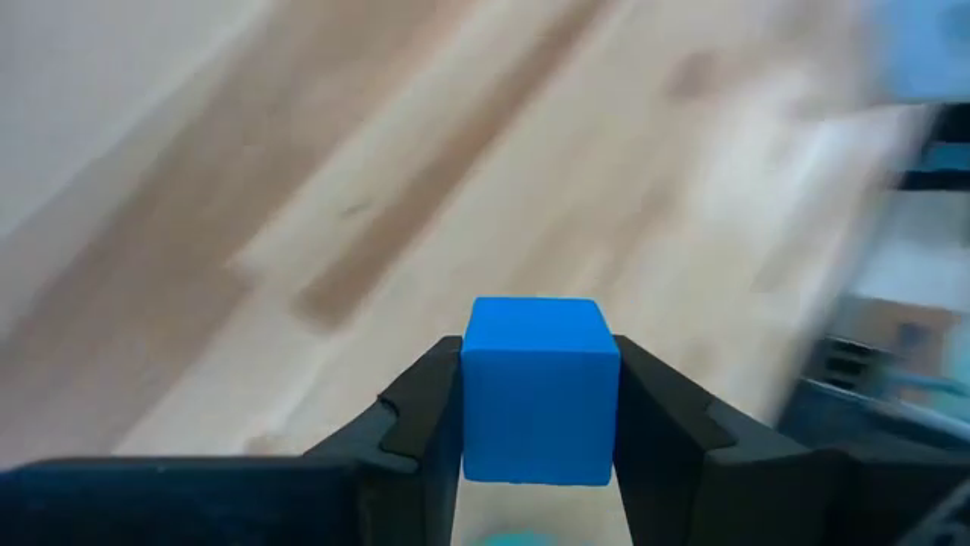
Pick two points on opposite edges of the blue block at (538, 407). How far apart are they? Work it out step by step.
True size ≈ 4.0 cm
Endpoints: (536, 482), (543, 297)
Size in pixels = √((543 - 536)² + (482 - 297)²) = 185 px
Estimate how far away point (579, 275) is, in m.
0.239
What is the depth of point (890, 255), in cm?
45.2
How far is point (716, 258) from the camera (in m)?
0.298
